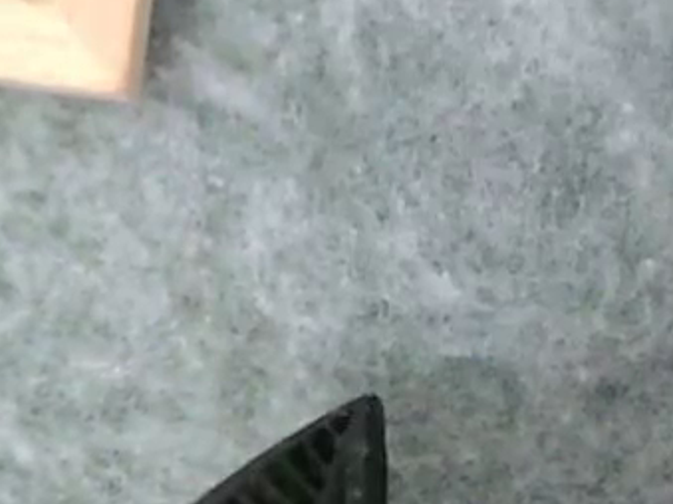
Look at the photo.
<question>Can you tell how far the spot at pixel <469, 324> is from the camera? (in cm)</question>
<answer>12.4</answer>
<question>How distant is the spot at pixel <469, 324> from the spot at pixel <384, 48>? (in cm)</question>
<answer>3.9</answer>
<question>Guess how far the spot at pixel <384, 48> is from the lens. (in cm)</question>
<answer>12.2</answer>
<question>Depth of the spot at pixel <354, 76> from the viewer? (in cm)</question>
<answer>12.1</answer>
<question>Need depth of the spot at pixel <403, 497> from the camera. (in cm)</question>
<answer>12.3</answer>
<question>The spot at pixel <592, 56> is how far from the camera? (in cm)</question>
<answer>12.3</answer>
